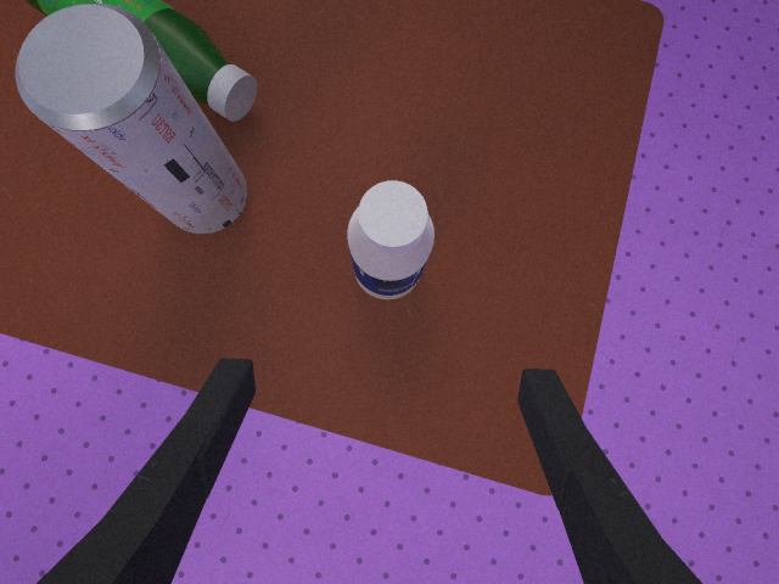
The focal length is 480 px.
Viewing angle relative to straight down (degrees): 11
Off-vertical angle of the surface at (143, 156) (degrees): 0
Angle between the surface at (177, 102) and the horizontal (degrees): 90
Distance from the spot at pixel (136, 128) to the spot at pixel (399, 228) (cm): 10.9
